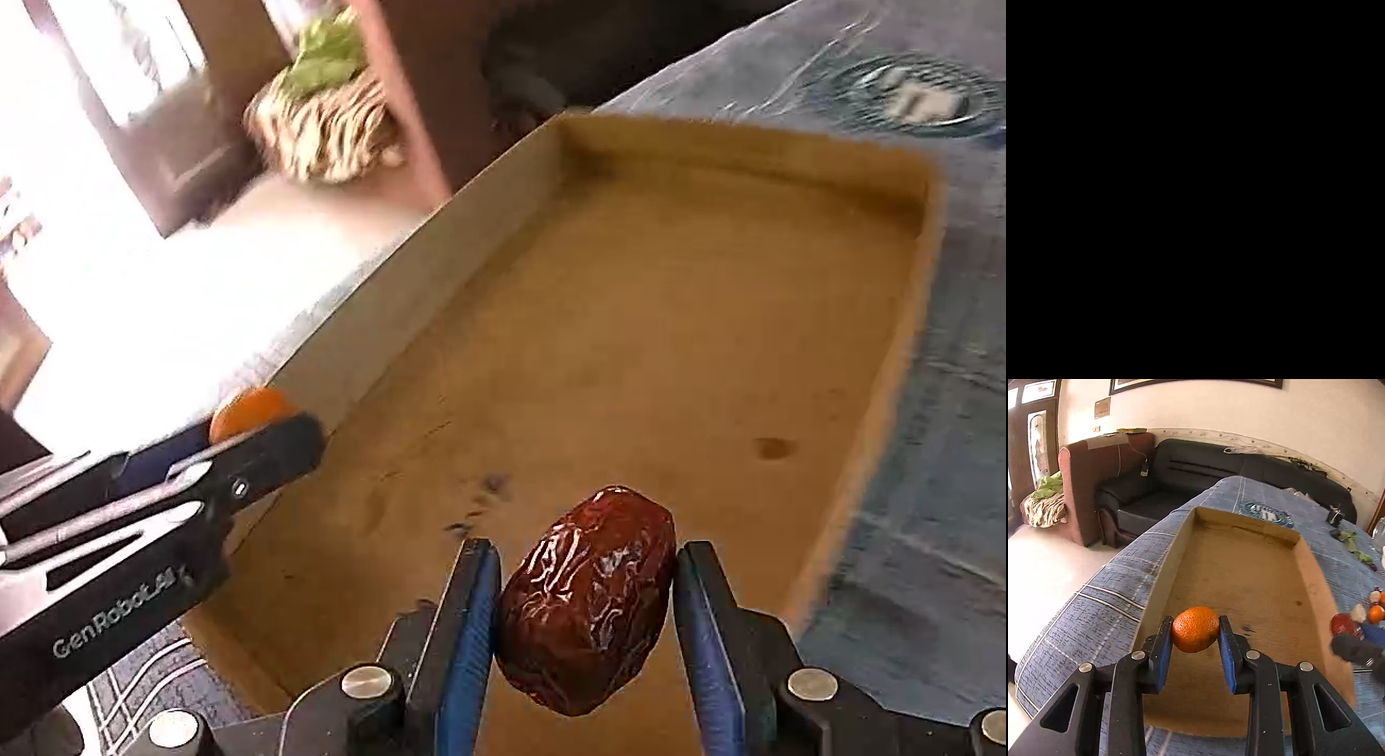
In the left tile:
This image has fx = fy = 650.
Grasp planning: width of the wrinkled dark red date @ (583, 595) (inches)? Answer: Close to 1.1 inches.
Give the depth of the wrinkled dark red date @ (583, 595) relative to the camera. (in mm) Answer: It's about 103 millimetres away.
